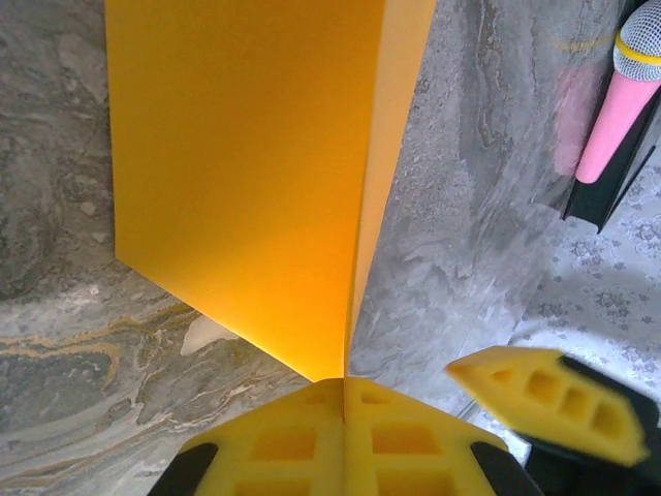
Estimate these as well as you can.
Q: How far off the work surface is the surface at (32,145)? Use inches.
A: 0.0
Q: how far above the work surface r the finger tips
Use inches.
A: 1.9
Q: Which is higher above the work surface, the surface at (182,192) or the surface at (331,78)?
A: surface at (331,78)
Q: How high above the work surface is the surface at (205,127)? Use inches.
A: 0.8
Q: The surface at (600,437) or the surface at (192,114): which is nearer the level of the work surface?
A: surface at (192,114)
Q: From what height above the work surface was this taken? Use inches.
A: 3.2
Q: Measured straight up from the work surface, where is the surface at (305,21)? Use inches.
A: 1.4
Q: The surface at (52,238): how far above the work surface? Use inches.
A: 0.0
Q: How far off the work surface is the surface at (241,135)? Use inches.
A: 1.1
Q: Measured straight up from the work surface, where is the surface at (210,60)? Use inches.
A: 0.8
